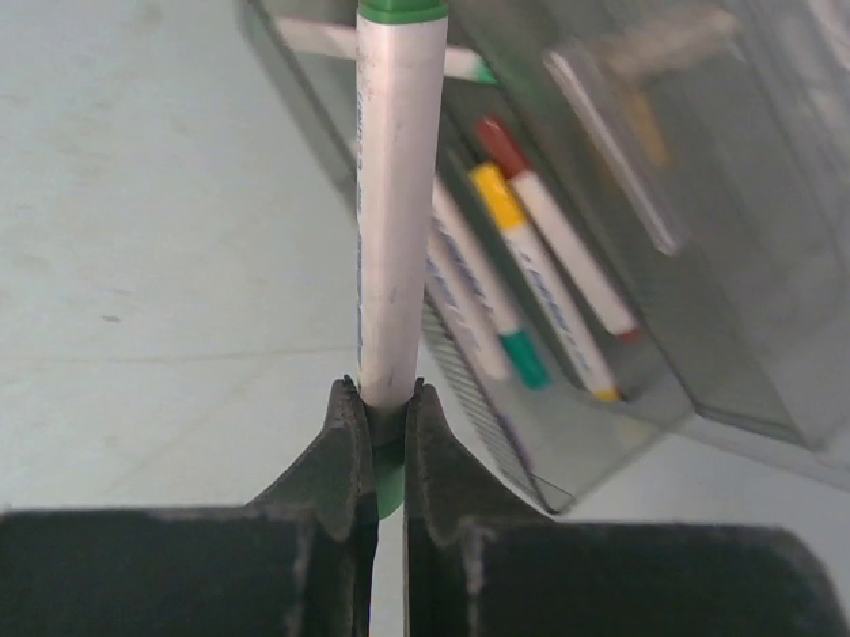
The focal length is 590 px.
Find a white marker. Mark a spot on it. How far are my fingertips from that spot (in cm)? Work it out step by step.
Where the fingertips would meet: at (391, 392), depth ≈ 14.9 cm
White marker: at (402, 26), depth ≈ 7.8 cm
Ahead = object depth − fingertip depth = 7.8 − 14.9 = -7.1 cm
Right of the fingertips ≈ 0.2 cm
Down from the fingertips ≈ -5.7 cm
Straight-line distance = √(ahead² + right² + down²) = √((-7.1)² + 0.2² + (-5.7)²) = 9.1 cm
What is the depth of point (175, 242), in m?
0.299
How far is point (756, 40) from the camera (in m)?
0.238
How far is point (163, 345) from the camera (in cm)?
29.9
